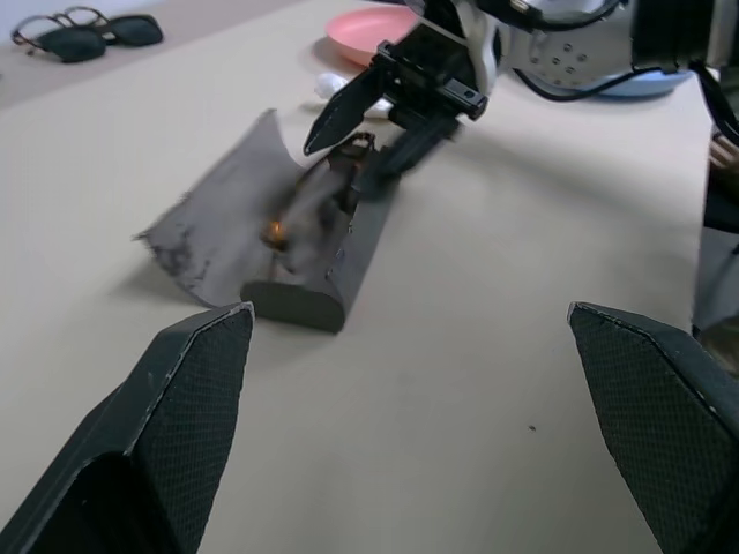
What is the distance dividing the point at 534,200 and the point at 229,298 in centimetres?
22.2

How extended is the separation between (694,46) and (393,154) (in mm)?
186

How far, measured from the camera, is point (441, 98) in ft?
0.937

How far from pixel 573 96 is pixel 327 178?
216 mm

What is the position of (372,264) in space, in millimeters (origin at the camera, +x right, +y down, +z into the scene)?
(2, -8, 280)

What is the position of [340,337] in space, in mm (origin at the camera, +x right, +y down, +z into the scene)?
(-16, 31, 240)

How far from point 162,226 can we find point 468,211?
0.637 feet

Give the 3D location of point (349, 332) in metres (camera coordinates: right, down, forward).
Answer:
(-0.011, 0.029, 0.242)

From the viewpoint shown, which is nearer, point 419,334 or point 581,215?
point 419,334

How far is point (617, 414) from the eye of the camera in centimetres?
8.2

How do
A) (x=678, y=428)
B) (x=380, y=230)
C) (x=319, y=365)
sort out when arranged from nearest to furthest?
(x=678, y=428), (x=319, y=365), (x=380, y=230)

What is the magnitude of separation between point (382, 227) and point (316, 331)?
0.294ft

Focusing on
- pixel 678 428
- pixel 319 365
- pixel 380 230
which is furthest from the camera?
pixel 380 230

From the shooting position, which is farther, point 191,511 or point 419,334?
point 419,334

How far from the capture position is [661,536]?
6.9 cm

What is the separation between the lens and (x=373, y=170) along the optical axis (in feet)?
0.916

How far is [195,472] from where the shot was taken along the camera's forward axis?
0.070 m

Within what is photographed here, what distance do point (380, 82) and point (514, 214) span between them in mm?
128

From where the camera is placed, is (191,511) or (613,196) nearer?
(191,511)

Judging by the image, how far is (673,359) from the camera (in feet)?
0.225

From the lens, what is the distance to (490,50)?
0.286 meters

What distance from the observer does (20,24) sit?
600 mm

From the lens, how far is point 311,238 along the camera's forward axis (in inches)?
10.03
